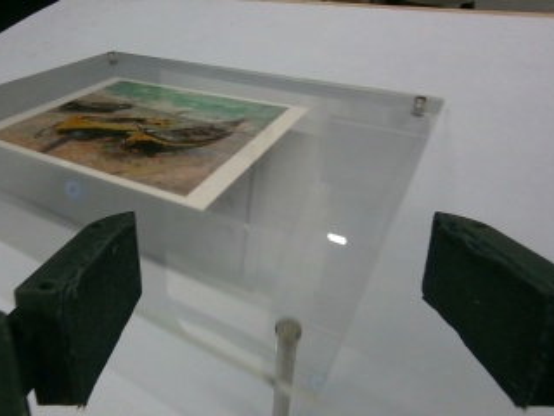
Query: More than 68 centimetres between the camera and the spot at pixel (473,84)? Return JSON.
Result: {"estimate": false}
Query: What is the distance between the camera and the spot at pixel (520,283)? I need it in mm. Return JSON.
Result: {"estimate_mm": 72}
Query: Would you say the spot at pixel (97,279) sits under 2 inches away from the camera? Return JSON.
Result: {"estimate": false}
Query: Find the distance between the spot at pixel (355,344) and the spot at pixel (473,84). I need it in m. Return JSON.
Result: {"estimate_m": 0.227}
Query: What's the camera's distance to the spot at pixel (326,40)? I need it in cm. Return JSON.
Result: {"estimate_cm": 36.6}
